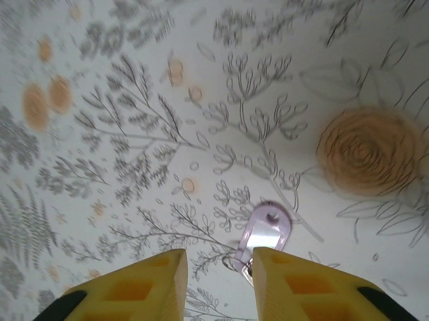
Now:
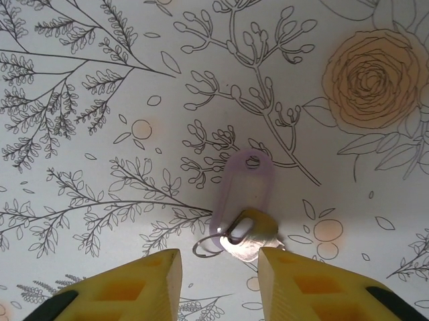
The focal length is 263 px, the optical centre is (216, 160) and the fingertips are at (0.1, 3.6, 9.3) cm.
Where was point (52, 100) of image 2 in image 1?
[138, 164]
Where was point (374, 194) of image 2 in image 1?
[378, 257]
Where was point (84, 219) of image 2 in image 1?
[157, 242]
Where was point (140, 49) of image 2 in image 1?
[184, 131]
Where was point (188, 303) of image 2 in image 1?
[225, 318]
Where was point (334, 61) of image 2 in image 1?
[326, 136]
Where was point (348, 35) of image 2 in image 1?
[337, 114]
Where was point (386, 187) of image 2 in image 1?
[391, 252]
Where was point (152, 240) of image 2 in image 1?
[198, 265]
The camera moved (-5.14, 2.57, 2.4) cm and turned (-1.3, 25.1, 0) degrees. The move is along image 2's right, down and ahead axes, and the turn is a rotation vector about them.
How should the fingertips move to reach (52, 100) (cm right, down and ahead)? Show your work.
In image 1: (138, 164)
Lens distortion: small
Without the rotation = (138, 164) rotated by (1.3, -25.1, 0) degrees = (-18, 158)
Shift in x = -18 - 52 = -70 px
Pixels from centre = -18 - 216 = -234 px
Depth = (focal length * move right - pixels from centre * move ahead) / shift = (263 * (-5.14) - (-234) * 2.4) / (-70) = (-1351.82 - (-561.6)) / (-70) = -790.22 / (-70) = 11.3 cm
Right of the camera = (x - centre x) * depth / focal length = (52 - 216) * 11.3 / 263 = -7.0 cm
Down from the camera = (y - centre y) * depth / focal length = (100 - 160) * 11.3 / 263 = -2.6 cm
From the fingertips = (right, down, depth) - fingertips = (-7.0, -2.6, 11.3) - (0.1, 3.6, 9.3) = (-7.1, -6.2, 2.0) cm
Would the fingertips close on that exact spot? no
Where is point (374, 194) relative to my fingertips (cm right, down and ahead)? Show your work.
In image 1: (378, 257)
Lens distortion: small
Without the rotation = (378, 257) rotated by (1.3, -25.1, 0) degrees = (246, 237)
Shift in x = 246 - 374 = -128 px
Pixels from centre = 246 - 216 = 30 px
Depth = (focal length * move right - pixels from centre * move ahead) / shift = (263 * (-5.14) - 30 * 2.4) / (-128) = (-1351.82 - 72) / (-128) = -1423.82 / (-128) = 11.1 cm
Right of the camera = (x - centre x) * depth / focal length = (374 - 216) * 11.1 / 263 = 6.7 cm
Down from the camera = (y - centre y) * depth / focal length = (194 - 160) * 11.1 / 263 = 1.4 cm
From the fingertips = (right, down, depth) - fingertips = (6.7, 1.4, 11.1) - (0.1, 3.6, 9.3) = (6.6, -2.2, 1.8) cm
Would the fingertips close on that exact spot? no
